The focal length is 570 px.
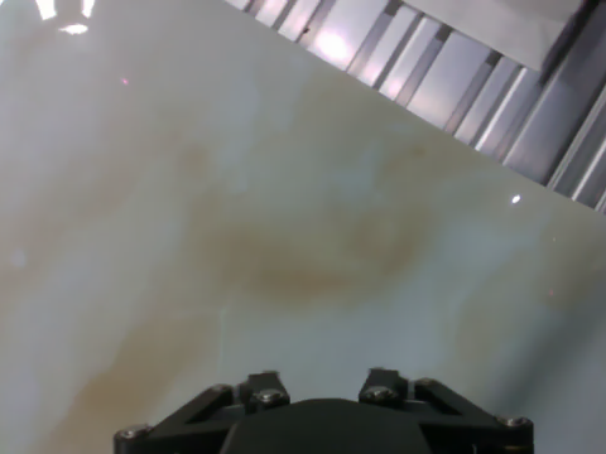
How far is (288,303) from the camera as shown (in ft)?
1.245

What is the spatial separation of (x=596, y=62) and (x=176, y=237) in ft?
1.045

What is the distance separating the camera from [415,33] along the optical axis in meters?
0.391

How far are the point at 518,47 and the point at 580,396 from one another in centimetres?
24.8

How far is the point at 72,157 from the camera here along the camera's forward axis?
0.372 metres

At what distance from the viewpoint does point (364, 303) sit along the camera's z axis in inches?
15.06

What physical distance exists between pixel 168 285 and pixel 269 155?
4.22 inches

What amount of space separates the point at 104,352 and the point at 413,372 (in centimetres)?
20.2

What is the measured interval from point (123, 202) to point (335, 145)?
14.3 cm

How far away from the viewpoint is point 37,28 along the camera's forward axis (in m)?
0.372

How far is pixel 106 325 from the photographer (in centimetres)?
37.2

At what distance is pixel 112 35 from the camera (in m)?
0.376

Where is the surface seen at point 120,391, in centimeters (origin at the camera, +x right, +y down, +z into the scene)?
(-11.6, 10.5, 37.3)

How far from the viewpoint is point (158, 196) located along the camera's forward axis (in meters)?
0.375

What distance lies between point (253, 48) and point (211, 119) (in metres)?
0.055

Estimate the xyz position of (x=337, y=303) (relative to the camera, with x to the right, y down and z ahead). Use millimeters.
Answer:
(23, 51, 382)

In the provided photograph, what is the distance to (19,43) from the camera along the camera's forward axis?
371 mm

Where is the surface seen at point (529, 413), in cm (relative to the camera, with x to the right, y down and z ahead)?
(15.6, 12.9, 38.9)
